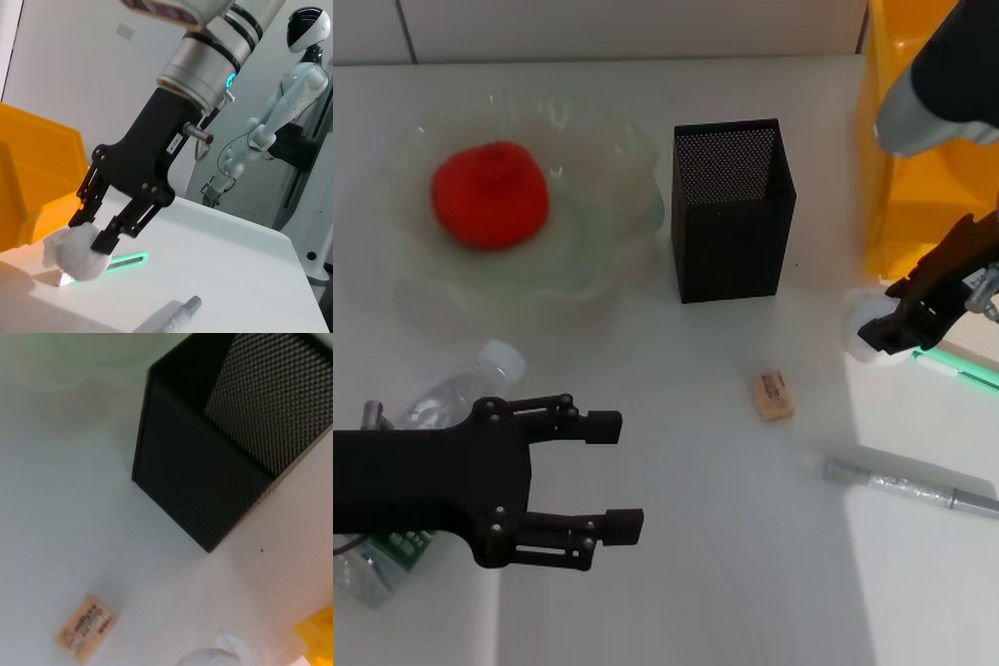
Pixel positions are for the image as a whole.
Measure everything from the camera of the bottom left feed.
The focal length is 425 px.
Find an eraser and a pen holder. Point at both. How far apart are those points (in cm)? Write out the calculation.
Eraser: pixel (86, 630), depth: about 23.8 cm
Pen holder: pixel (220, 469), depth: about 19.0 cm
Difference in the image plane: about 10.7 cm
Depth difference = 23.8 - 19.0 = 4.8 cm
Distance = sqrt(difference in the image plane^2 + depth difference^2) = sqrt(10.7^2 + 4.8^2) = 11.7 cm
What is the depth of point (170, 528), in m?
0.27
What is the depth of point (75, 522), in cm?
27.3
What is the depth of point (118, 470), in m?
0.29
